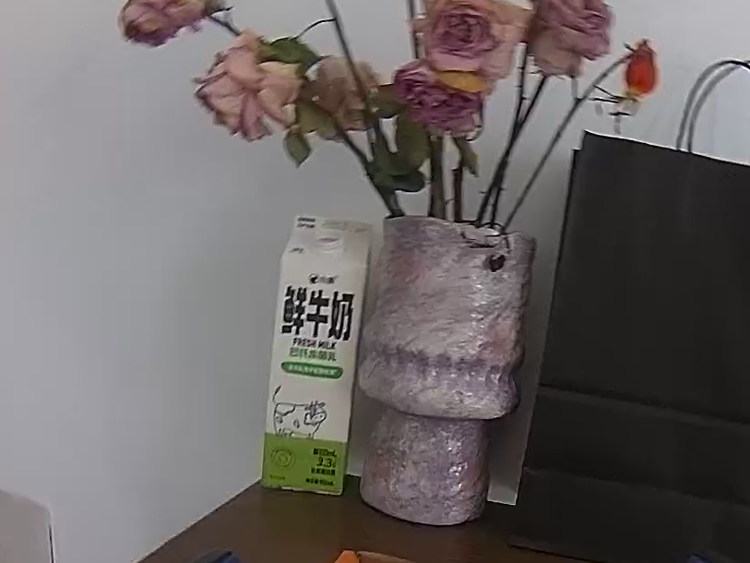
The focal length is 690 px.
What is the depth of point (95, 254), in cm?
69.3
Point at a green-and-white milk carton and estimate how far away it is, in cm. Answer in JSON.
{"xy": [324, 266], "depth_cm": 55.5}
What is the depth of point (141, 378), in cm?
70.5
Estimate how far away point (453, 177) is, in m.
0.498
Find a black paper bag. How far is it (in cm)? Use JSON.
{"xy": [713, 291], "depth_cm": 49.8}
